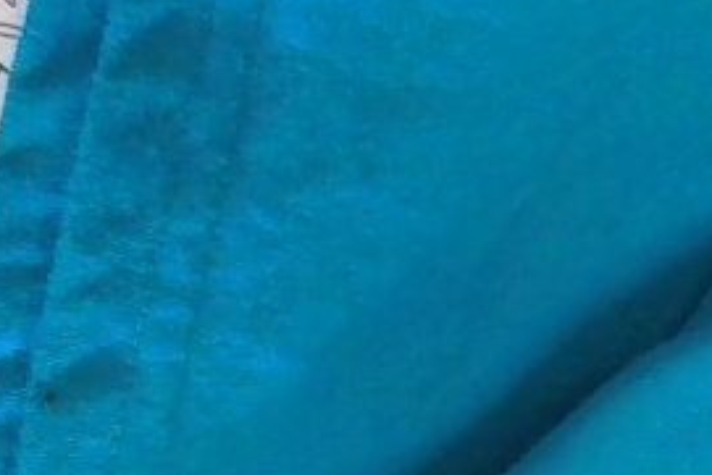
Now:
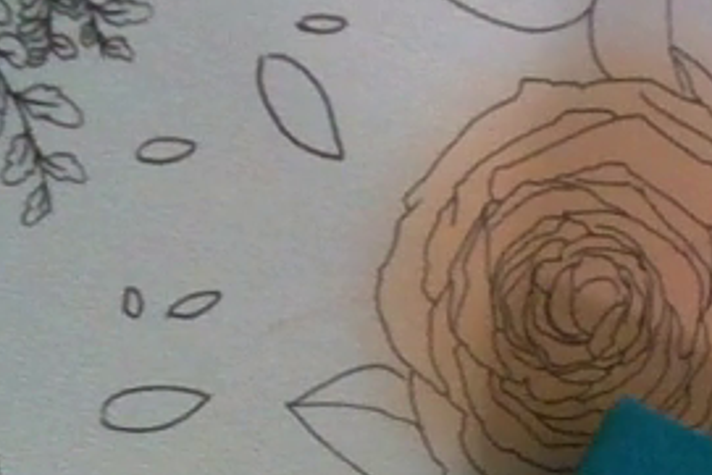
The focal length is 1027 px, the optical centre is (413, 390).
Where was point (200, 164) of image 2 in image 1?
out of view
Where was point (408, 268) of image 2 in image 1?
out of view
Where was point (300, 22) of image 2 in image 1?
out of view
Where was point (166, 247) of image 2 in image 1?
out of view
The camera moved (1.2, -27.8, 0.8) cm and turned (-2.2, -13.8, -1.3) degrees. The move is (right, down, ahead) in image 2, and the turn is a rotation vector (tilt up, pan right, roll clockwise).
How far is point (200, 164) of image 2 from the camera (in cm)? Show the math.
Match in image 1: out of view, so can't triangulate
Depth: about 8.3 cm
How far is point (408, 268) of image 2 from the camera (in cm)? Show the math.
Match in image 1: out of view, so can't triangulate
Depth: about 8.7 cm
